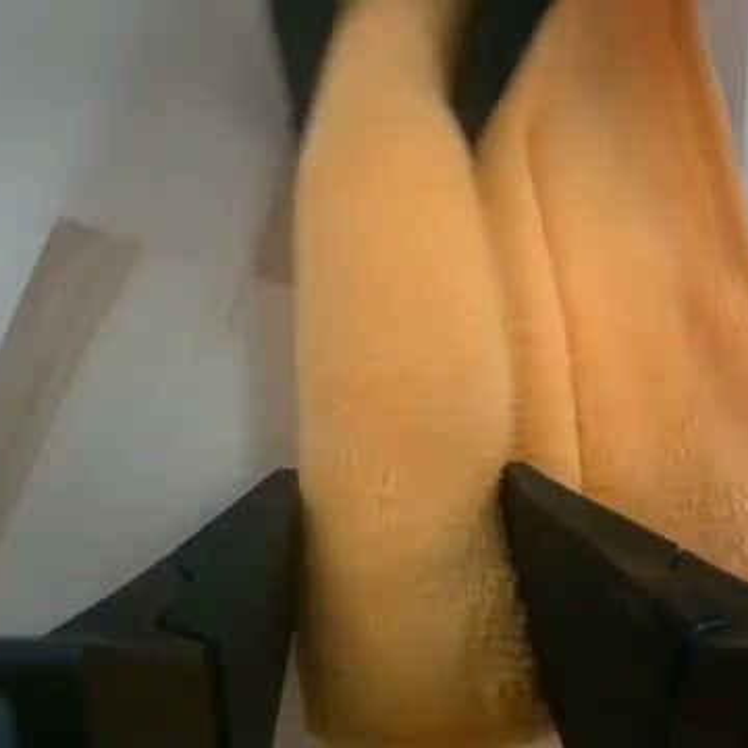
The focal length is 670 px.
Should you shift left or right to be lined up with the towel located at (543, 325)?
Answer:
right
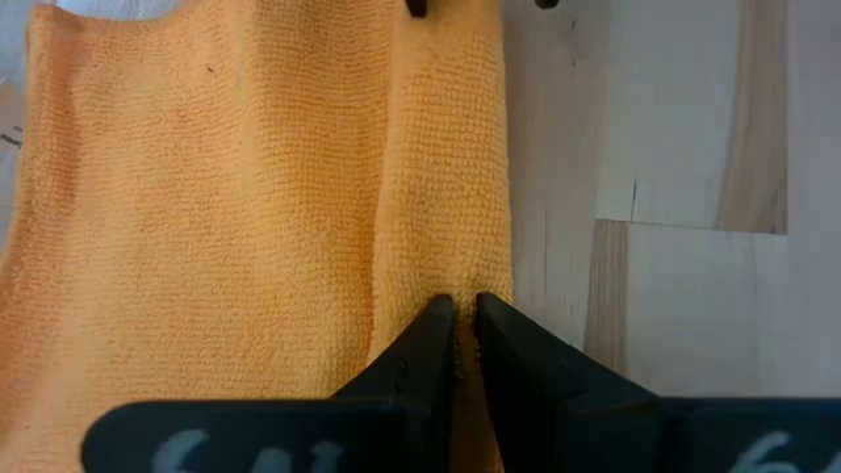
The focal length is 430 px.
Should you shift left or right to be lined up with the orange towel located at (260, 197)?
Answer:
left
